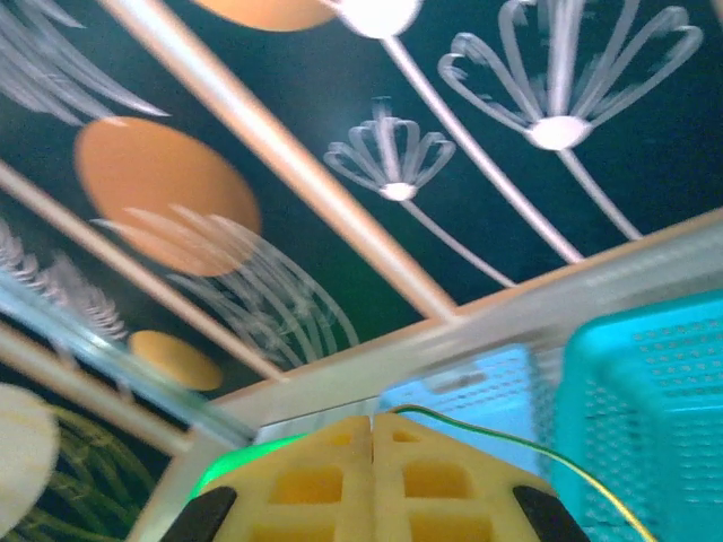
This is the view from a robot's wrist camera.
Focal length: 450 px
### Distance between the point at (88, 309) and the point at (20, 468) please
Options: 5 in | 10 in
10 in

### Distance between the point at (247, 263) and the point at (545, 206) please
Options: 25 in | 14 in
14 in

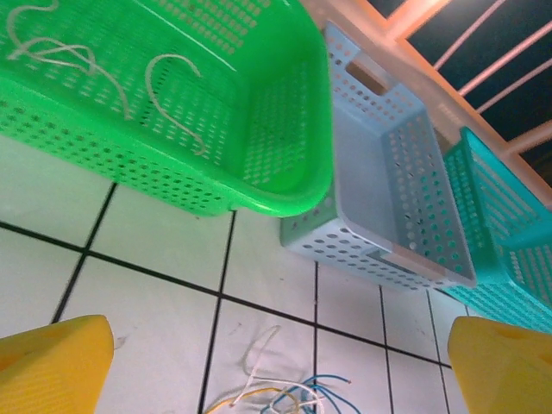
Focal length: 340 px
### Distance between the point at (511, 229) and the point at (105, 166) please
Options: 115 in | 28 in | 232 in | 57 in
28 in

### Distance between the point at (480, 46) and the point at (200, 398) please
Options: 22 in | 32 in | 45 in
22 in

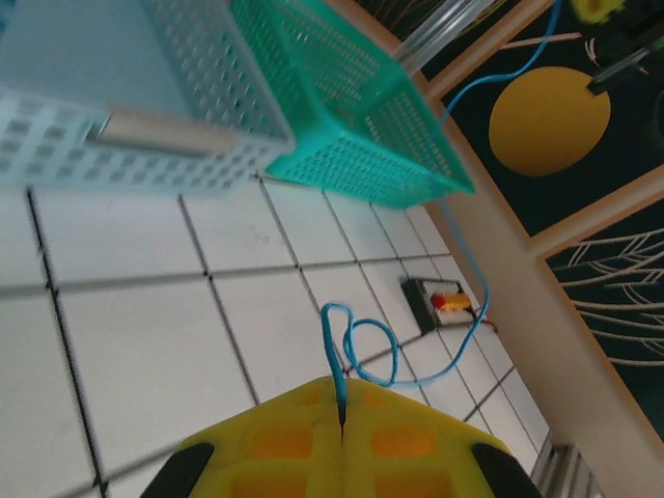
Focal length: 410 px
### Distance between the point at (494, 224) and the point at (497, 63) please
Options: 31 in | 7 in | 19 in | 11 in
11 in

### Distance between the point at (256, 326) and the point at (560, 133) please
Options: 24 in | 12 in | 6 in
24 in

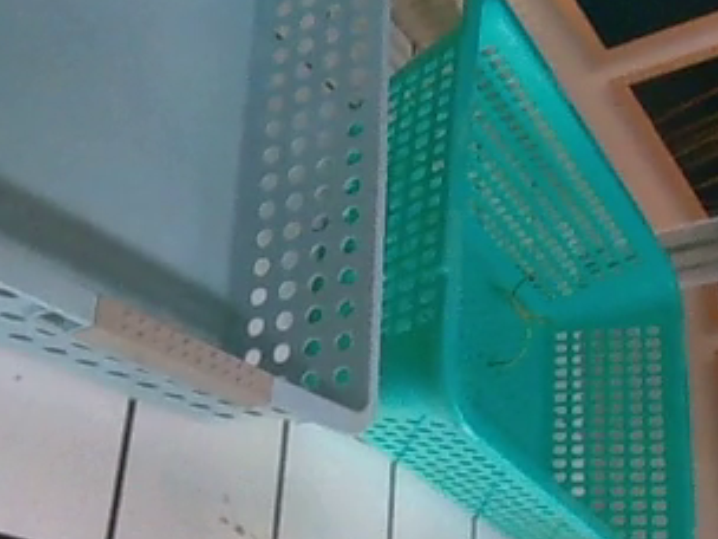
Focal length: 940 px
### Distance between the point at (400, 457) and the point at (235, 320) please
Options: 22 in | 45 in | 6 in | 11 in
6 in

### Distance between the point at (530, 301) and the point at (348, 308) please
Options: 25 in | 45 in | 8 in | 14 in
14 in

